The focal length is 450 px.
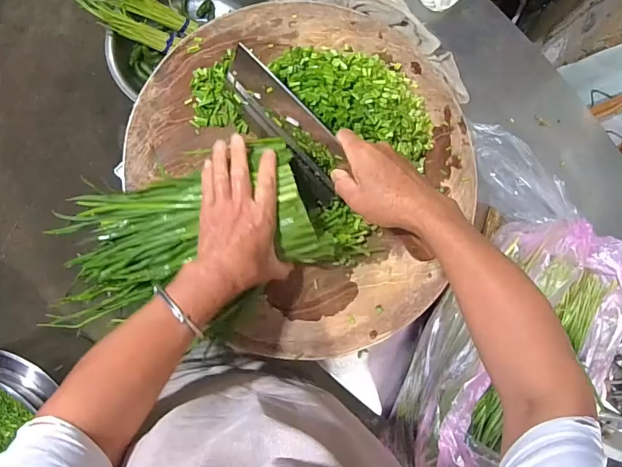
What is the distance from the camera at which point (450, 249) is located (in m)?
0.388

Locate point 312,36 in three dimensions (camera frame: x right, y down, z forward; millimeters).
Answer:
(6, -265, 569)

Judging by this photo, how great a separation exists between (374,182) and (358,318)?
0.693 ft

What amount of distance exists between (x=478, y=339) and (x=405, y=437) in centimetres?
30.0

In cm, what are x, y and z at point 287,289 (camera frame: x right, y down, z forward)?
(-2.8, 6.9, 55.1)

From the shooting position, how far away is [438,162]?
59.9 centimetres

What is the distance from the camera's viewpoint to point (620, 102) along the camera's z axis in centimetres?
78.8

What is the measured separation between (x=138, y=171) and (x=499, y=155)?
542mm

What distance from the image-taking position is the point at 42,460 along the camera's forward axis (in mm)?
233

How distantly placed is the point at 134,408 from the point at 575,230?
0.550 meters

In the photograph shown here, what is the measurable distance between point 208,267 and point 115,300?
16.3 cm

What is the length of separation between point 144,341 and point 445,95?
505 millimetres

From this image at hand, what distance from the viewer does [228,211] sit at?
469mm

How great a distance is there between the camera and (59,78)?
129.5 cm

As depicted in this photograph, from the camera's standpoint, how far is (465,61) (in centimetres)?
73.7

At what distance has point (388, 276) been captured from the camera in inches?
22.69

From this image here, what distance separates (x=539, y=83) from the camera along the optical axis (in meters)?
0.745

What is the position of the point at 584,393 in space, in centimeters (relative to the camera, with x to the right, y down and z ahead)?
(22.0, 13.2, 29.5)
